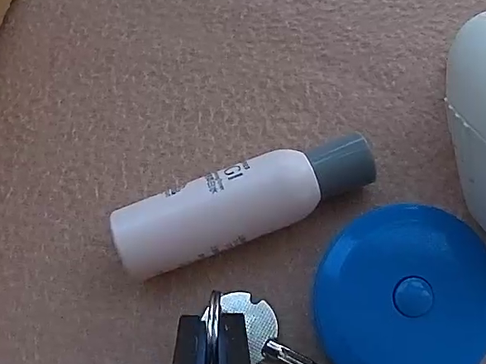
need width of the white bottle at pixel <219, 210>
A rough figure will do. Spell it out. two centimetres
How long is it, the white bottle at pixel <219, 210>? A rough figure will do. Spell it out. seven centimetres
